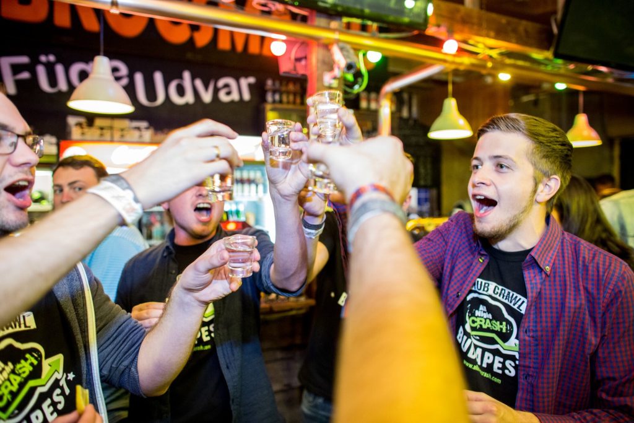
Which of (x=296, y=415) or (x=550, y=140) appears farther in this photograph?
(x=296, y=415)

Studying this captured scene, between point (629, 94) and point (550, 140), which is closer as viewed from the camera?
point (550, 140)

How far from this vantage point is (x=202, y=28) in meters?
5.33

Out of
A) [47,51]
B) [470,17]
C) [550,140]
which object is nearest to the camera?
[550,140]

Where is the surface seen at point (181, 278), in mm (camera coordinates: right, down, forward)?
(-473, 233, 1378)

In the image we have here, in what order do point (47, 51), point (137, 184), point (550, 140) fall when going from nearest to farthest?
point (137, 184) → point (550, 140) → point (47, 51)

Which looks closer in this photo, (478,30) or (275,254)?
(275,254)

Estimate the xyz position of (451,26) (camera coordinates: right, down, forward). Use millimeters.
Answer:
(1242, -1707, 3654)

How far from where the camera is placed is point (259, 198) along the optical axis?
17.6 feet

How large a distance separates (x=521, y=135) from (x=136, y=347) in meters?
1.89

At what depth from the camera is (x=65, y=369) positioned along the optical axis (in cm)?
129

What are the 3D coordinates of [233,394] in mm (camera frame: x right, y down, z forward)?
(-393, 856, 1857)

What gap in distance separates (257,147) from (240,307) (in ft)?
11.4

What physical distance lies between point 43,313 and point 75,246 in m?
0.72

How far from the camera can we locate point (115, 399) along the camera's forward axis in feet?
5.99

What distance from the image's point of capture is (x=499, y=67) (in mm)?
3734

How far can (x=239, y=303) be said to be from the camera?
2.02 metres

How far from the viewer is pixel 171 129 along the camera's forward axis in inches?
214

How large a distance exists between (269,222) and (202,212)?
313 cm

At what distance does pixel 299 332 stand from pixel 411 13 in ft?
10.1

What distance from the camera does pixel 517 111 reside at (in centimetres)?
782

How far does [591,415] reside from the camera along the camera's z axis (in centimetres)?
144

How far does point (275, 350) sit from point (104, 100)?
2.75 m
